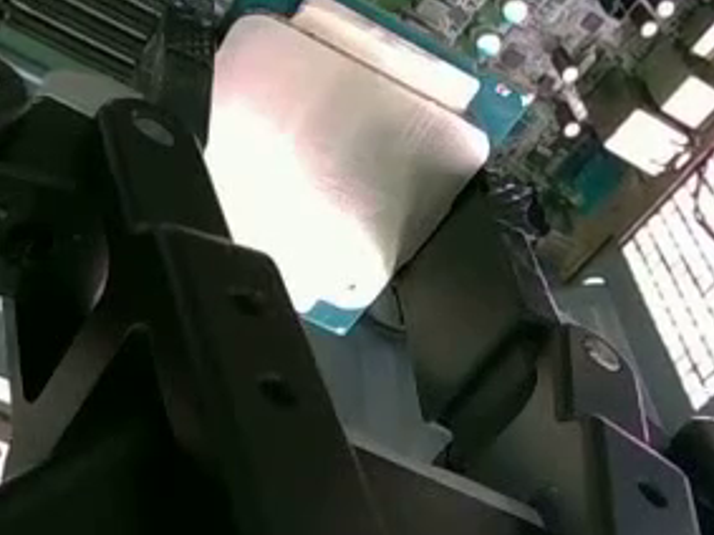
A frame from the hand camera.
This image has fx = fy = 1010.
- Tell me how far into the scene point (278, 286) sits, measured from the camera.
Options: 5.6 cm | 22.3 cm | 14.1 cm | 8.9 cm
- 8.9 cm
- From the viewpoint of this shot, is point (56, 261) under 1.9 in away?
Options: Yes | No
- No
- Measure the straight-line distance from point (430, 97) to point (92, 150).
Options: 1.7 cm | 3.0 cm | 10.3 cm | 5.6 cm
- 5.6 cm
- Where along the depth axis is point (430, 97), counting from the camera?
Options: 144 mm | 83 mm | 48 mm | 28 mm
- 144 mm
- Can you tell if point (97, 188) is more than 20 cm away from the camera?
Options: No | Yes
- No
